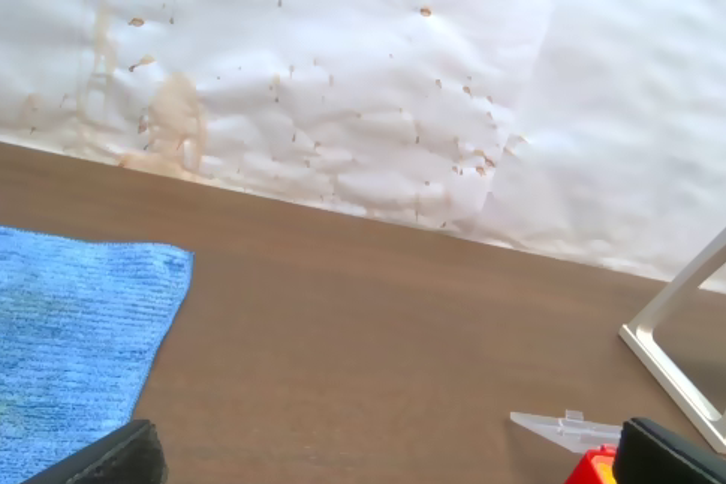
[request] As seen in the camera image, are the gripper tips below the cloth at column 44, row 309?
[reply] Yes.
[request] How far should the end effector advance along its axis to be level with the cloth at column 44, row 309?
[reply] Looks like 0.200 m.
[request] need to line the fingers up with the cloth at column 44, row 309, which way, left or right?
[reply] Going by the photo, left.
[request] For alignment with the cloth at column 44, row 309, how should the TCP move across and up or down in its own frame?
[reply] Shift 0.244 m left and 0.097 m down.
